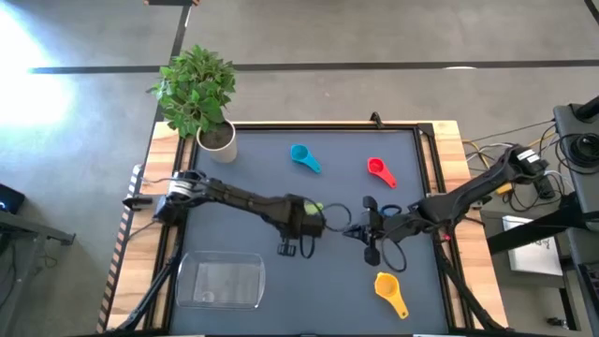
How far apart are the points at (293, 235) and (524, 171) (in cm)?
62.5
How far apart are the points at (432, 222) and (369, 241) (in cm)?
16.5
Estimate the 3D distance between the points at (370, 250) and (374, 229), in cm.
6.2
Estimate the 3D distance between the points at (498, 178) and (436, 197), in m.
0.140
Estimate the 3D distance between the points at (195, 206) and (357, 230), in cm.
43.6
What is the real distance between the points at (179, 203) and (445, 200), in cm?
63.7
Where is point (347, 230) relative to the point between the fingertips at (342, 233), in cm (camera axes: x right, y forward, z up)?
1.4, -1.3, 1.1
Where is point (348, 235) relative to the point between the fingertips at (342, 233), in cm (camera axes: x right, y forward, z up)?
1.5, -2.2, 0.0
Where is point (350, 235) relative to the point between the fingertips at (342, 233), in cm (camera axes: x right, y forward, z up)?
2.0, -2.5, 0.0
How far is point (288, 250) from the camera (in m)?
0.884
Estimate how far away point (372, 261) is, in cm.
74.0
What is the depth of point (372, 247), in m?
0.754
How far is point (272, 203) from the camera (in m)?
0.738
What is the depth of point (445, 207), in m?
0.722
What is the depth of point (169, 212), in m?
0.891
